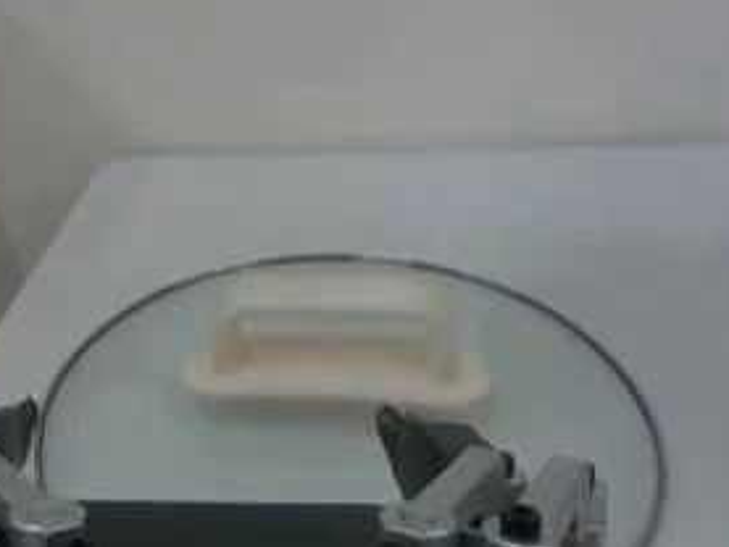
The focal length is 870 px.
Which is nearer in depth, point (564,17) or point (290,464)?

point (290,464)

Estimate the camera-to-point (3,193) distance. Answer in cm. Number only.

74.3

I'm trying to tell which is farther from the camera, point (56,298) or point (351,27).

point (351,27)

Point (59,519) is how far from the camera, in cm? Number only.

14.7

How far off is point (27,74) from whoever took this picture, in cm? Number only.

68.5

